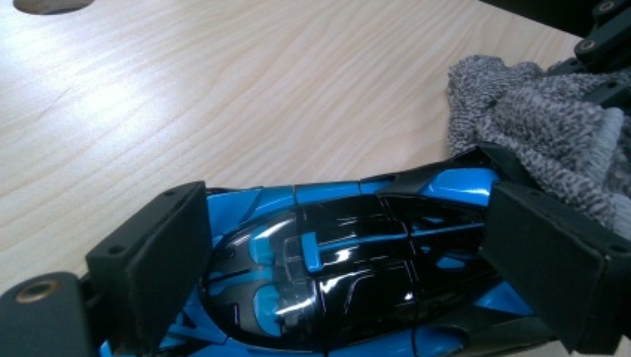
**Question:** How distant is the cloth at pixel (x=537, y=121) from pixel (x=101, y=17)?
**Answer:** ~10.3 in

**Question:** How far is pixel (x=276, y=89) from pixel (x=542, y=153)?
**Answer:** ~5.2 in

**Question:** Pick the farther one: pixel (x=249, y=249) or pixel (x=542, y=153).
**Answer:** pixel (x=542, y=153)

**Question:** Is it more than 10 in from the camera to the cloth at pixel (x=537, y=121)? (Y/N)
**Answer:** N

